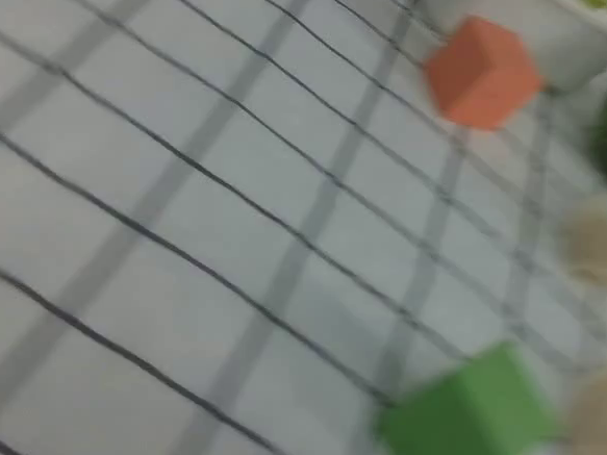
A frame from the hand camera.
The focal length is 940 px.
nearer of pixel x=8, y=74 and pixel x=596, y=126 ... Pixel x=8, y=74
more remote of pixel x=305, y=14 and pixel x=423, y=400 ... Pixel x=305, y=14
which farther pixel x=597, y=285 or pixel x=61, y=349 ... Pixel x=597, y=285
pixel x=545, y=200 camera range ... 0.43 m
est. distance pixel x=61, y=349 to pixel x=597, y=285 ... 0.26 m
